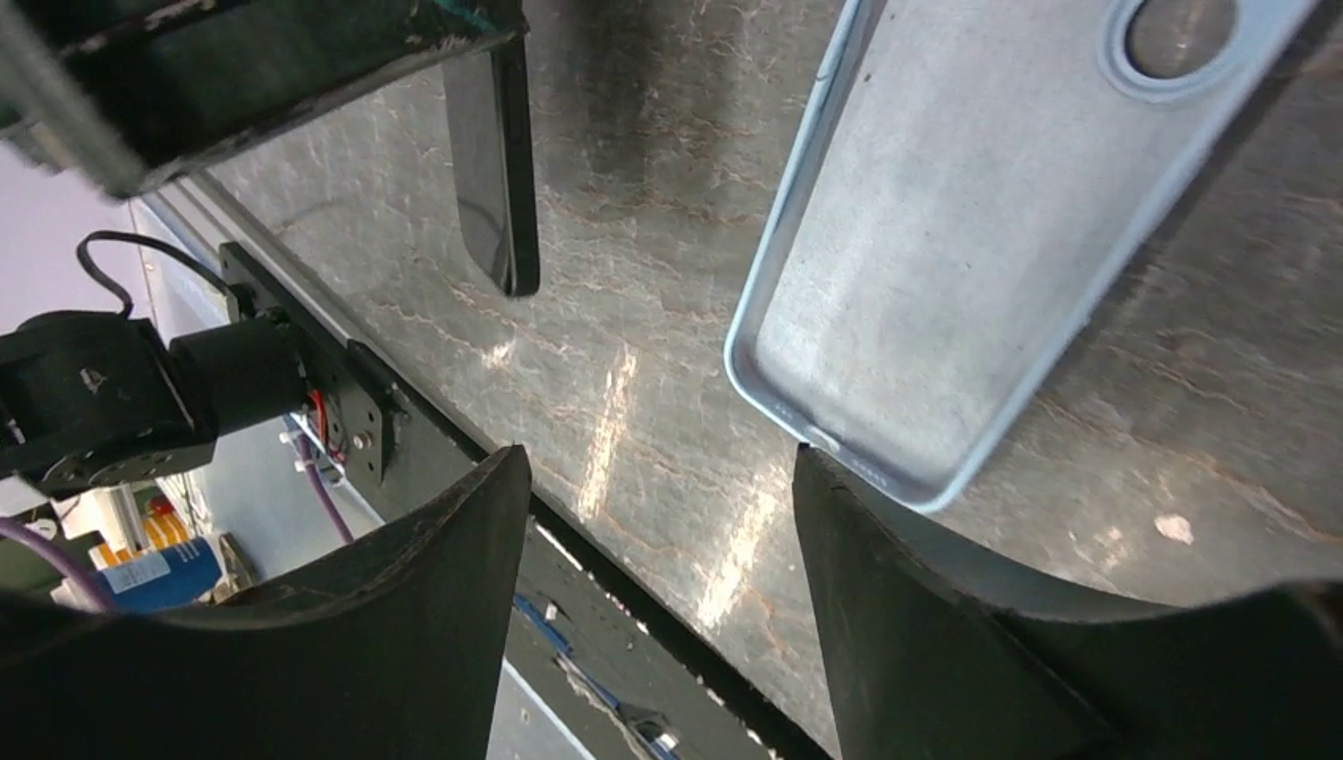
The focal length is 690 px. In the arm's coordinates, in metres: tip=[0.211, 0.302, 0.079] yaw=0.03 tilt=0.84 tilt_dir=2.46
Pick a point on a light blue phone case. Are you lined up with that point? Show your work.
Light blue phone case: at (982, 238)
Spot straight below the gripper: (812, 374)
Gap right in the image ≈ 0.041 m
Gap up in the image ≈ 0.044 m
Image right, in the arm's axes = (cos(yaw), sin(yaw)) = (cos(0.03), sin(0.03)) = (1.000, 0.030)
Image up, in the arm's axes = (-sin(yaw), cos(yaw)) = (-0.030, 1.000)
Move = gap right * image right + gap up * image up = 0.041 * (1.000, 0.030) + 0.044 * (-0.030, 1.000) = (0.040, 0.045) m
Goal = tip + move = (0.211, 0.302) + (0.040, 0.045) = (0.251, 0.347) m
Distance to move = sqrt(0.040^2 + 0.045^2) = 0.060 m
Lined up (within 0.02 m)? 0.060 >= 0.02, so no
